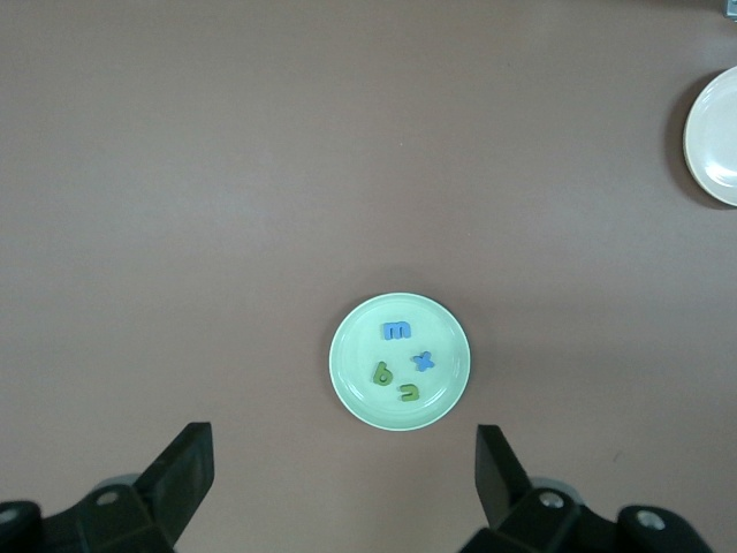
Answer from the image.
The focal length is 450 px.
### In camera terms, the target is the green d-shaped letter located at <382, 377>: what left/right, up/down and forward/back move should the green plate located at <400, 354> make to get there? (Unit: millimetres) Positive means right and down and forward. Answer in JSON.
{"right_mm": -25, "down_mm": 34, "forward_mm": 0}

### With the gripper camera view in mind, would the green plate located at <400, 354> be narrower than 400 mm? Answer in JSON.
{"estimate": true}

